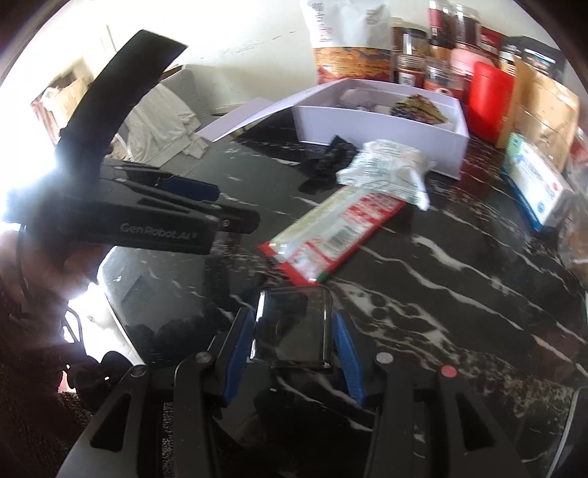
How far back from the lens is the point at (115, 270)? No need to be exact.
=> I'd estimate 225 mm.
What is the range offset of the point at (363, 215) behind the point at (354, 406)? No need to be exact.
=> I'd say 76 mm.
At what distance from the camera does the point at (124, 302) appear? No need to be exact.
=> The camera is 194 mm from the point at (124, 302).
